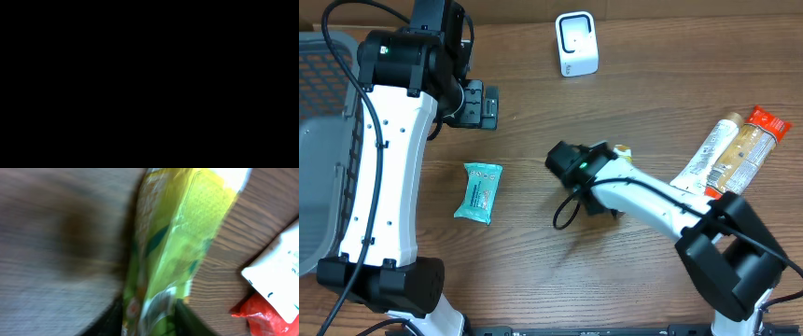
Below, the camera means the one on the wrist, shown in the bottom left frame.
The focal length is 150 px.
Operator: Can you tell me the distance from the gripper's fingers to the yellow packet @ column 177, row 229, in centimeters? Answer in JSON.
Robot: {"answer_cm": 5.2}
